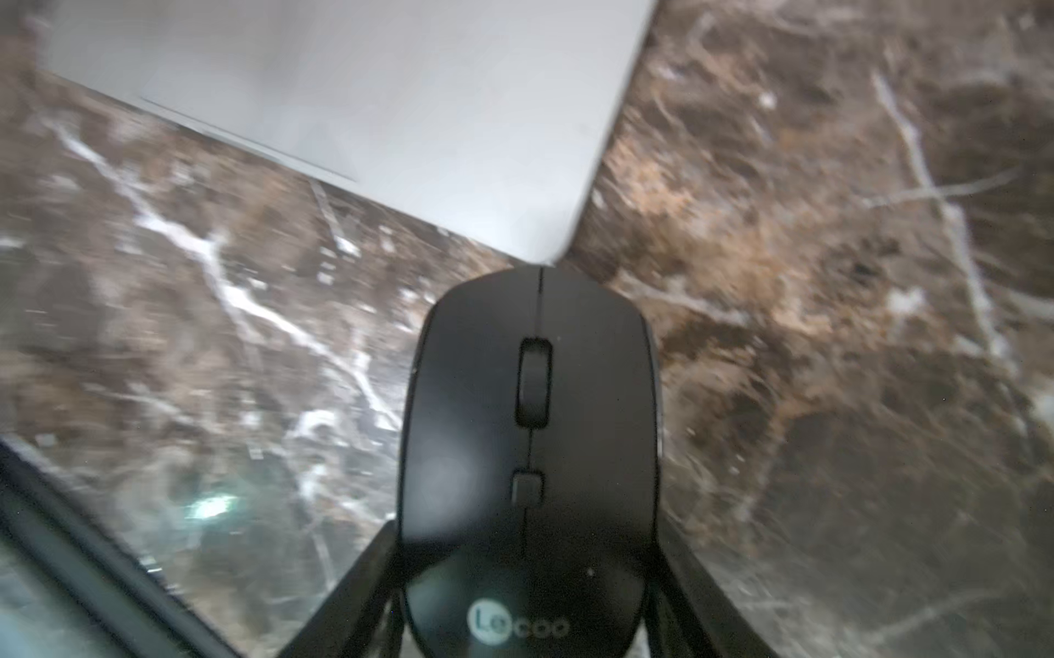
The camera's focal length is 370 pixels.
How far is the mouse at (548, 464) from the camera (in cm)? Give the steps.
Real size ≈ 5.4 cm
Opposite edges: (399, 458), (659, 470)
Apparent size = √((659 − 399)² + (470 − 458)²) = 260 px
Depth = focal length × real size ÷ apparent size = 370 × 5.4 ÷ 260 = 7.7 cm
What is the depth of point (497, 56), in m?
0.13
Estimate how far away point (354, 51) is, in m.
0.14
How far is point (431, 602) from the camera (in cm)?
7.3
